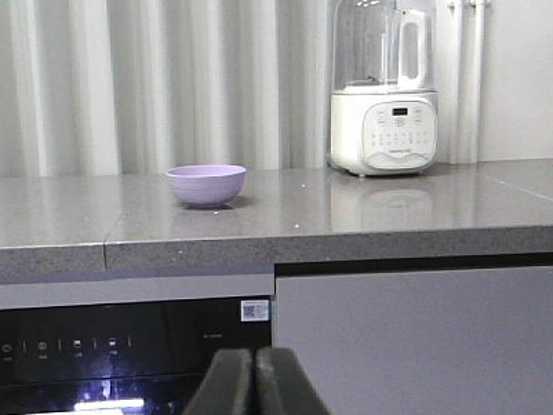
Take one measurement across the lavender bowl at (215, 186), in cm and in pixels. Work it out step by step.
Physical size ≈ 10.9 cm
Endpoints: (171, 186), (240, 186)
Size in the image = 240 - 171 = 69 px
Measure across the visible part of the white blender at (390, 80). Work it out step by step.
Physical size ≈ 21.1 cm
Endpoints: (334, 80), (432, 80)
Size in the image = 432 - 334 = 98 px
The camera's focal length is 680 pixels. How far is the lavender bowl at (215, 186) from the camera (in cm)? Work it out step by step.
Depth = focal length · physical size / size in the image = 680 · 10.9 / 69 = 107.4 cm
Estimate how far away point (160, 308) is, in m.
0.94
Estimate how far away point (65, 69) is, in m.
1.49
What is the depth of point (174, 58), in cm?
148.4
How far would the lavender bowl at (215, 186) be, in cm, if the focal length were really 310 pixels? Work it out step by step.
Depth = focal length · physical size / size in the image = 310 · 10.9 / 69 = 49.0 cm
